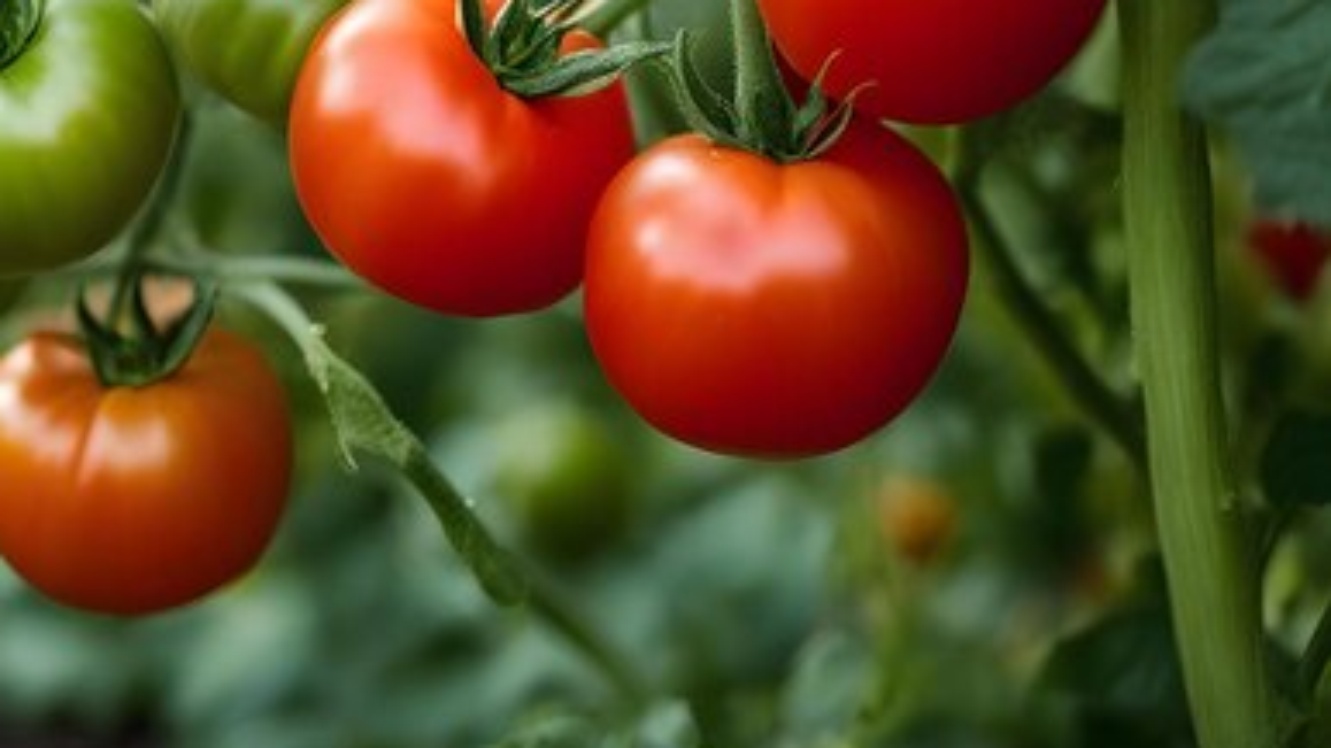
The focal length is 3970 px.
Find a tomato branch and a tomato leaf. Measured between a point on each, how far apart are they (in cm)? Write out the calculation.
Tomato branch: at (1049, 332), depth ≈ 88.2 cm
Tomato leaf: at (398, 449), depth ≈ 77.4 cm
Difference in the image plane ≈ 15.0 cm
Depth difference = 88.2 - 77.4 = 10.8 cm
Straight-line distance = √(difference in the image plane² + depth difference²) = √(15.0² + 10.8²) = 18.5 cm
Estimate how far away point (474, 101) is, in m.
0.720
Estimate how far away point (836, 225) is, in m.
0.700
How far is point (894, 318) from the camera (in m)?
0.703
